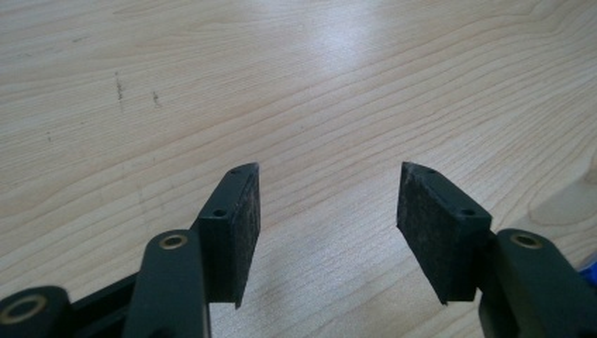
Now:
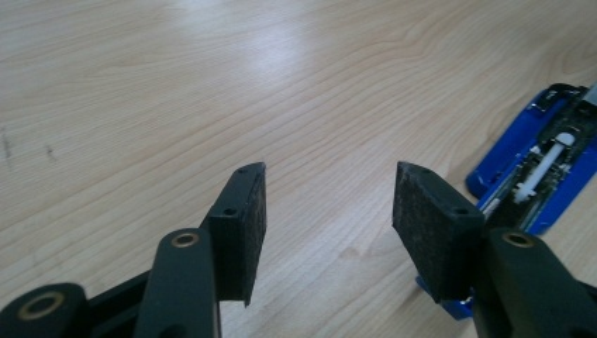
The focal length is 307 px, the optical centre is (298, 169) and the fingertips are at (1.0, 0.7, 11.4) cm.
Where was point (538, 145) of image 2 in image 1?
out of view
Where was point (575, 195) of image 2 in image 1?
out of view
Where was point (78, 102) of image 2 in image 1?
[181, 53]
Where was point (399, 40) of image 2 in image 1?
[524, 13]
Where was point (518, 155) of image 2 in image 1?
out of view
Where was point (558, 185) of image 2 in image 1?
out of view
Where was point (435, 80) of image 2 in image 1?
[572, 61]
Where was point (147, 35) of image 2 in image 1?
out of view
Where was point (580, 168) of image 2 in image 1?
out of view
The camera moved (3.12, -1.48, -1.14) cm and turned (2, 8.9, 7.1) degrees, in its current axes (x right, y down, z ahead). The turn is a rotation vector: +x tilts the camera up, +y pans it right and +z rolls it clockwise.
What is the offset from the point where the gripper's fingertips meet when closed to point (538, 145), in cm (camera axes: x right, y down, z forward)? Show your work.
In image 1: out of view, so can't triangulate
Estimated depth ≈ 16.9 cm
Right of the camera ≈ 13.4 cm
Down from the camera ≈ -1.3 cm
From the fingertips = (right, down, depth) − fingertips = (13.4, -1.3, 16.9) − (1.0, 0.7, 11.4) = (12.4, -2.0, 5.5) cm
Between the fingers? no
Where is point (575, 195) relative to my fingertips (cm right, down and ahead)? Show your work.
In image 1: out of view, so can't triangulate
Estimated depth ≈ 17.8 cm
Right of the camera = (x − centre x) × depth / focal length = (575 − 298) × 17.8 / 307 = 16.1 cm
Down from the camera = (y − centre y) × depth / focal length = (195 − 169) × 17.8 / 307 = 1.5 cm
From the fingertips = (right, down, depth) − fingertips = (16.1, 1.5, 17.8) − (1.0, 0.7, 11.4) = (15.1, 0.8, 6.4) cm
Between the fingers? no
